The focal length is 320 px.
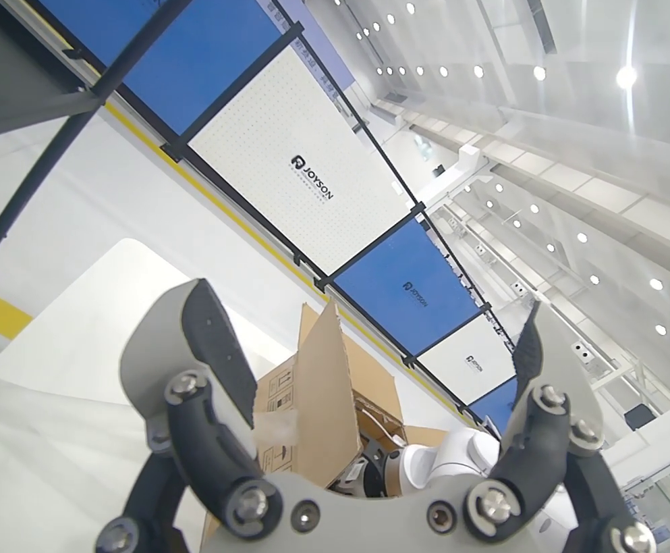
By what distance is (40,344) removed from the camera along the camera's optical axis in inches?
15.44

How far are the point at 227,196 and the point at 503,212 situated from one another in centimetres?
745.9

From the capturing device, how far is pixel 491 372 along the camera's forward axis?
3855mm

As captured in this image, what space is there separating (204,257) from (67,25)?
1.582m

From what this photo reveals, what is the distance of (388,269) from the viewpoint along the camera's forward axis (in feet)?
9.731

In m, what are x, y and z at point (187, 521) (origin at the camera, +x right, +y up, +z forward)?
(-0.179, -0.295, 0.383)

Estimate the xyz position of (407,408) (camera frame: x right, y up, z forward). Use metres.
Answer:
(0.664, -1.206, 2.838)

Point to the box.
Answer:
(326, 392)

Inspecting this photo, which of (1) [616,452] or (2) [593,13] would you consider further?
(1) [616,452]

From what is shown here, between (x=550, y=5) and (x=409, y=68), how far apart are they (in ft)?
13.394

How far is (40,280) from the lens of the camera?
1.107 m

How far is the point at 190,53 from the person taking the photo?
2060 millimetres

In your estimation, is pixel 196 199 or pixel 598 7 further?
pixel 598 7

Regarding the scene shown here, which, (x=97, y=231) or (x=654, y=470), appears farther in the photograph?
(x=654, y=470)

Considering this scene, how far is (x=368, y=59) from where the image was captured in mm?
8270

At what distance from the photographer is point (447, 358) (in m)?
3.651

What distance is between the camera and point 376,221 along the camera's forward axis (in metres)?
2.717

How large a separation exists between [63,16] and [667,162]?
25.611ft
